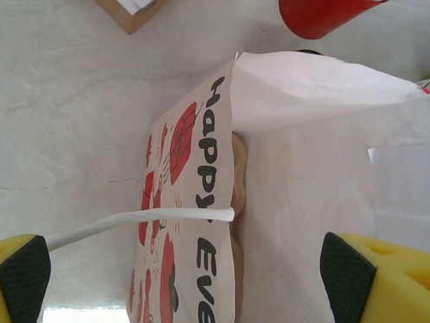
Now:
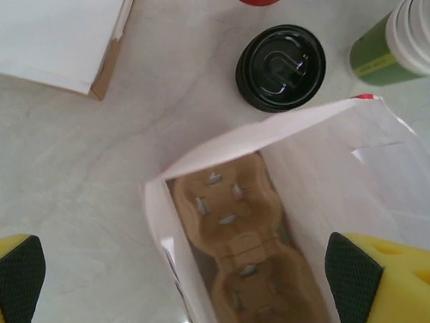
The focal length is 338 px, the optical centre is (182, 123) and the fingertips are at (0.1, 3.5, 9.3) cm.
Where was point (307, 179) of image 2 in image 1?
[293, 177]
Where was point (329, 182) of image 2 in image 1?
[319, 180]
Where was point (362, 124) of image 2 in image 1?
[394, 124]
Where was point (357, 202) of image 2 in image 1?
[342, 201]
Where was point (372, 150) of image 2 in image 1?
[388, 150]
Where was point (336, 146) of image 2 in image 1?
[348, 145]
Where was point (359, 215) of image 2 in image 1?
[337, 214]
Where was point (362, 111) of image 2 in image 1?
[404, 109]
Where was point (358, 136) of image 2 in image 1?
[381, 135]
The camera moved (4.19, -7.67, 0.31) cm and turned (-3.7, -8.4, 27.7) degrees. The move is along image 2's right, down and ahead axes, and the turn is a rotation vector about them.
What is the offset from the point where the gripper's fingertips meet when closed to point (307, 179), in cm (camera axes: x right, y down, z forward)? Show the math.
Match in image 1: (293, 177)
Lens distortion: small
Without the rotation = (293, 177) rotated by (3.7, 8.4, -27.7) degrees = (357, 85)
Disparity in y = 85 - 179 = -94 px
Pixels from centre = 85 - 123 = -38 px
Depth = (focal length * move down - pixels from centre * move ahead) / disparity = (338 * (-7.67) - (-38) * 0.31) / (-94) = (-2592.46 - (-11.78)) / (-94) = -2580.68 / (-94) = 27.5 cm
Right of the camera = (x - centre x) * depth / focal length = (307 - 182) * 27.5 / 338 = 10.2 cm
Down from the camera = (y - centre y) * depth / focal length = (179 - 123) * 27.5 / 338 = 4.6 cm
From the fingertips = (right, down, depth) - fingertips = (10.2, 4.6, 27.5) - (0.1, 3.5, 9.3) = (10.1, 1.1, 18.2) cm
If I closed now, would that point be between the fingertips? no
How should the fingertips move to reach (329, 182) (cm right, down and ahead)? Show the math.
Match in image 1: (319, 180)
Lens distortion: small
Without the rotation = (319, 180) rotated by (3.7, 8.4, -27.7) degrees = (385, 75)
Disparity in y = 75 - 182 = -107 px
Pixels from centre = 75 - 123 = -48 px
Depth = (focal length * move down - pixels from centre * move ahead) / disparity = (338 * (-7.67) - (-48) * 0.31) / (-107) = (-2592.46 - (-14.88)) / (-107) = -2577.58 / (-107) = 24.1 cm
Right of the camera = (x - centre x) * depth / focal length = (329 - 182) * 24.1 / 338 = 10.5 cm
Down from the camera = (y - centre y) * depth / focal length = (182 - 123) * 24.1 / 338 = 4.2 cm
From the fingertips = (right, down, depth) - fingertips = (10.5, 4.2, 24.1) - (0.1, 3.5, 9.3) = (10.4, 0.7, 14.8) cm
If I closed now, would that point be between the fingertips? no
